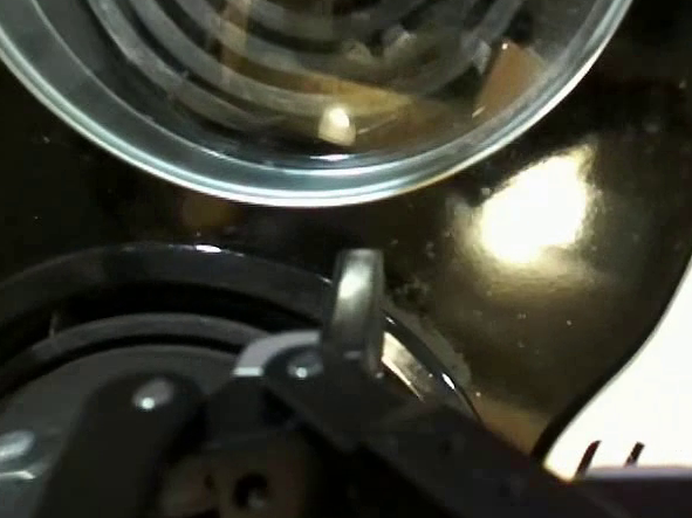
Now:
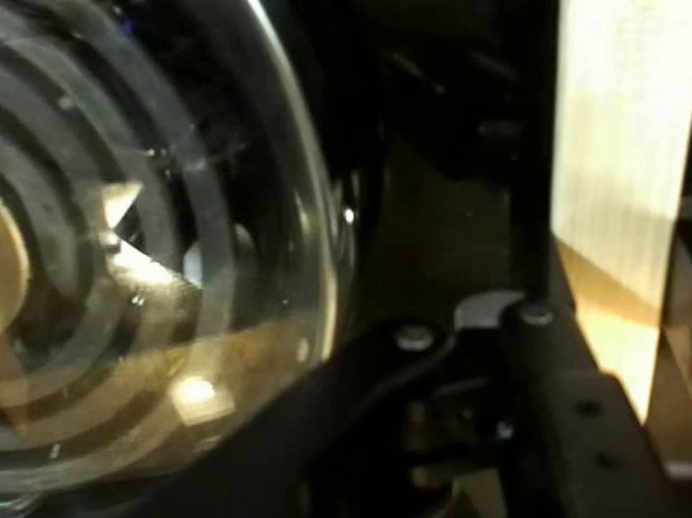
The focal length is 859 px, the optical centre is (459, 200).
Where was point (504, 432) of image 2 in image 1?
on the gripper
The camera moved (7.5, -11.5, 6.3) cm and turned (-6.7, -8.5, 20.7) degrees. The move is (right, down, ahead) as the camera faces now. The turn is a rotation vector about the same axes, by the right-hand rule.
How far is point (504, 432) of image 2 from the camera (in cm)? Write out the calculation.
Same point in image 1: it moves with the camera, so can't triangulate
Depth by eye ≈ 12.2 cm
